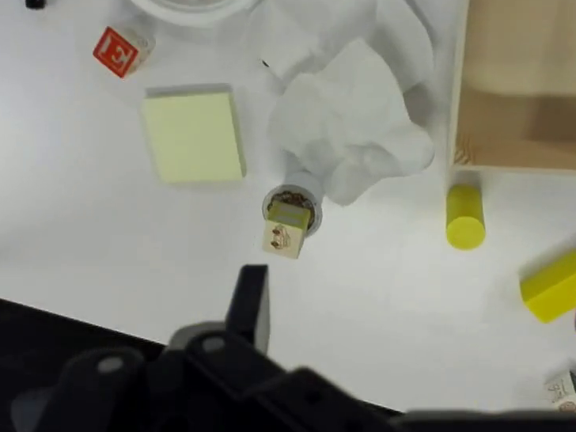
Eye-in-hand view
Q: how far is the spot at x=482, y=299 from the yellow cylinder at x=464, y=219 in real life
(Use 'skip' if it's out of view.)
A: Estimated: 128 mm.
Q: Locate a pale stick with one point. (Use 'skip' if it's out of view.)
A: skip
